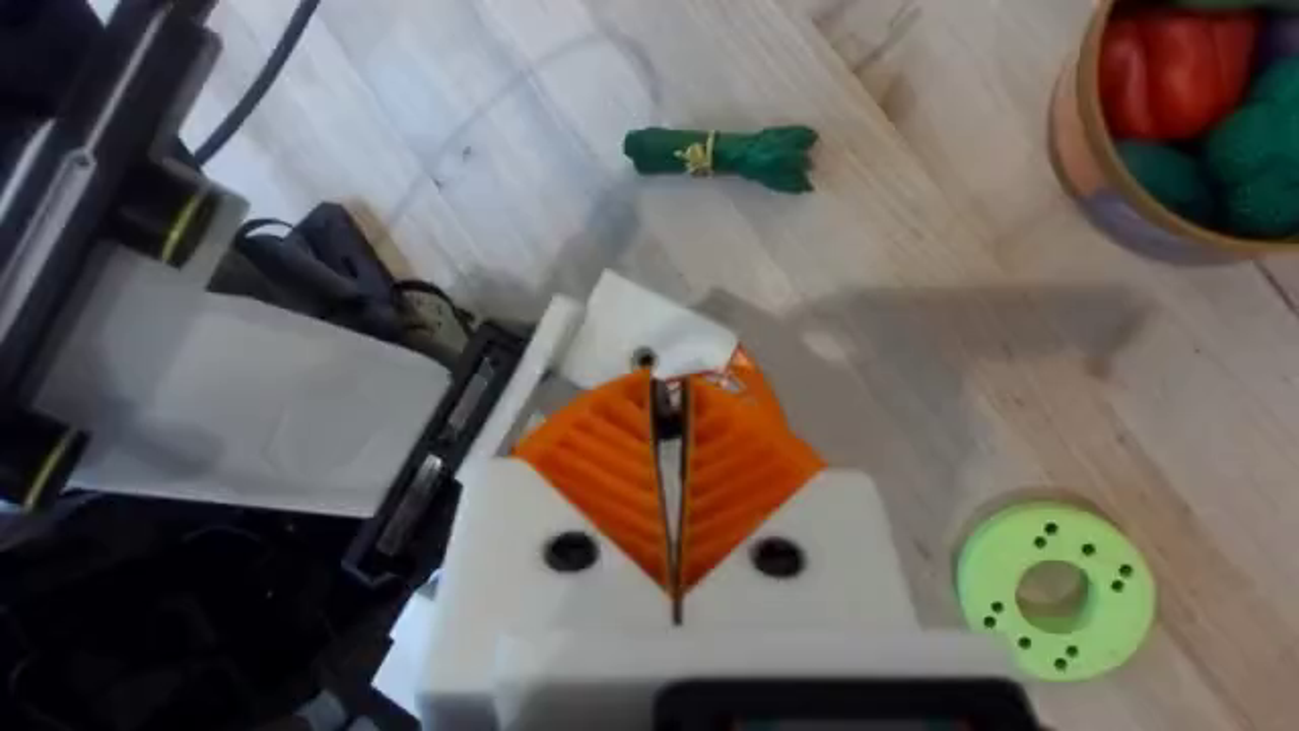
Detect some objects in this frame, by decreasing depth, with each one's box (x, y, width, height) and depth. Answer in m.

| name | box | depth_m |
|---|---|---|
| green tied bundle | [623, 126, 195, 67] | 0.387 |
| green plastic ring | [956, 502, 199, 180] | 0.370 |
| dark green ball | [1116, 140, 102, 87] | 0.318 |
| red bell pepper | [1098, 8, 160, 132] | 0.310 |

